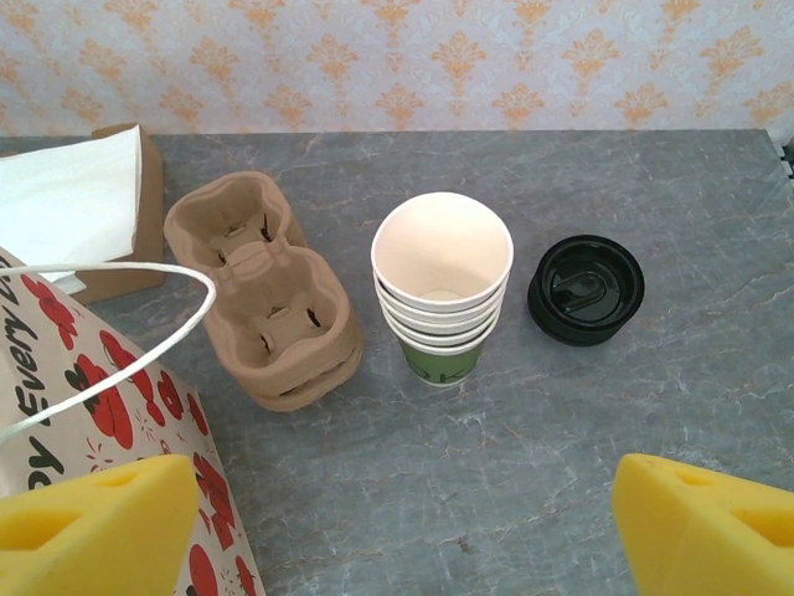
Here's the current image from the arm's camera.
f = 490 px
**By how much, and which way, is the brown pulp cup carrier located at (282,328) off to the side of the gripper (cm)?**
Best guess: 10.1cm to the left.

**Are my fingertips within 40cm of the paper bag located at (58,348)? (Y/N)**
Y

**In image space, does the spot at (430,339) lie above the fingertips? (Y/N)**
Y.

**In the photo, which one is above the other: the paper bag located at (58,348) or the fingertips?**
The paper bag located at (58,348) appears above the fingertips in the photo.

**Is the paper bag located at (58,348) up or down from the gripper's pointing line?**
In the tool frame, pointing straight at the paper bag located at (58,348) requires the gripper to move down.

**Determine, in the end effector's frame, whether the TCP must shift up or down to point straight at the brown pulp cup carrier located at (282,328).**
In the gripper's own frame, pointing straight at the brown pulp cup carrier located at (282,328) requires the gripper to move down.

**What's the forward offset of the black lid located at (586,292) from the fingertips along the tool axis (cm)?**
32.0cm from the fingertips.

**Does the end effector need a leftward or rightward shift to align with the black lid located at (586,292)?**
Right, that's it.

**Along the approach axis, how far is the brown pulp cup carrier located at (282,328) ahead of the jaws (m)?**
The brown pulp cup carrier located at (282,328) is 0.287m ahead.

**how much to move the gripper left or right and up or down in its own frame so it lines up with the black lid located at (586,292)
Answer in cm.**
The in-plane displacement from the gripper axis to the black lid located at (586,292) amounts to 16.4cm to the right and 11.5cm down.

